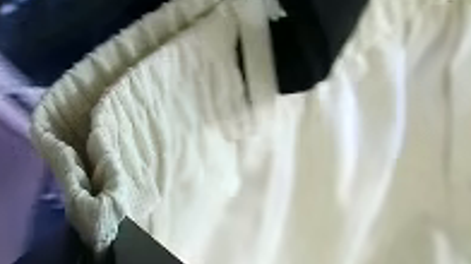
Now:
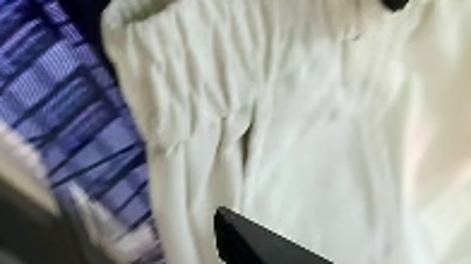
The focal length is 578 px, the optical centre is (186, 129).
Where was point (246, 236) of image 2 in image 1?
on the gripper
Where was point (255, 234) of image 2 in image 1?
on the gripper
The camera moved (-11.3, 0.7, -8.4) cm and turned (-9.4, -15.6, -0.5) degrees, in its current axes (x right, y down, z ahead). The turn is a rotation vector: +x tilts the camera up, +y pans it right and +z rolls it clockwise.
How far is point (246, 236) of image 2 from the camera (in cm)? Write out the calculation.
In image 1: it moves with the camera, so can't triangulate
Depth by eye ~ 14.2 cm
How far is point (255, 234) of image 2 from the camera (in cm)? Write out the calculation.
In image 1: it moves with the camera, so can't triangulate
Depth by eye ~ 14.4 cm
